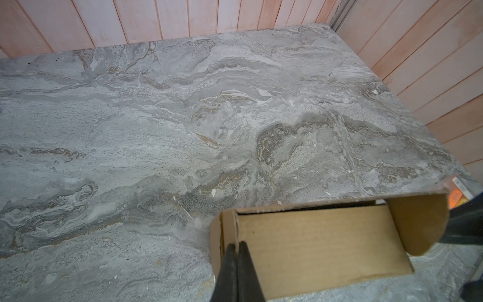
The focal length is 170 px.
What direction, left or right, puts the gripper in line with the box located at (349, 239)?
=> Should be right.
What distance along the pointing axis separates the jaws from the box located at (349, 239)?
=> 1.2 in or so.
